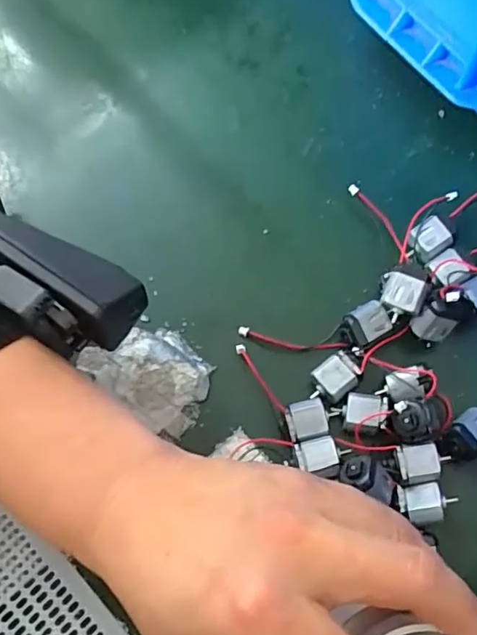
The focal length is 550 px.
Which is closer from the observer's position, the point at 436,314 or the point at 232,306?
the point at 436,314

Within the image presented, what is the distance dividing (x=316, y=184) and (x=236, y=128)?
0.198 feet

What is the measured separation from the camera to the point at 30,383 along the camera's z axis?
8.14 inches

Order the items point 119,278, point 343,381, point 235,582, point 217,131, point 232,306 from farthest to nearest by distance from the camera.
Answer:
point 217,131, point 232,306, point 343,381, point 119,278, point 235,582

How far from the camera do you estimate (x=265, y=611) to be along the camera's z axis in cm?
13.5

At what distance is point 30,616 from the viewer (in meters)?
0.243

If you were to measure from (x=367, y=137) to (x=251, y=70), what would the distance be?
83 mm

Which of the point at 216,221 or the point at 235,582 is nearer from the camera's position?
the point at 235,582

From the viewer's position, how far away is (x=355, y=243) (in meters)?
0.300

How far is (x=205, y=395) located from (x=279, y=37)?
0.758ft

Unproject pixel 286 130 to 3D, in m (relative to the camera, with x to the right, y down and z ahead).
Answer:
(0.030, -0.106, 0.332)

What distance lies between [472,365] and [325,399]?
8.2 centimetres

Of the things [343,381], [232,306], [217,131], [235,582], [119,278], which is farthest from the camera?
[217,131]

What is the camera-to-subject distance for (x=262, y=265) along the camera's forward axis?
11.97 inches

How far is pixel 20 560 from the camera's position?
253 mm

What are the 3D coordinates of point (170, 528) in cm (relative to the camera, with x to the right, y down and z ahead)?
(-2.1, 6.8, 17.0)

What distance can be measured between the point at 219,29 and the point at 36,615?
34.2cm

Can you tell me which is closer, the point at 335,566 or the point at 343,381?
the point at 335,566

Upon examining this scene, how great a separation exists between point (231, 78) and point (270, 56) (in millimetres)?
29

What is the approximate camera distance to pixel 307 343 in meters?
0.285

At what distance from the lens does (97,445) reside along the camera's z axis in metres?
0.193

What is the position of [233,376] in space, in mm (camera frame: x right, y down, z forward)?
(-1, 32, 282)

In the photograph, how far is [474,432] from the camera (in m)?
0.243
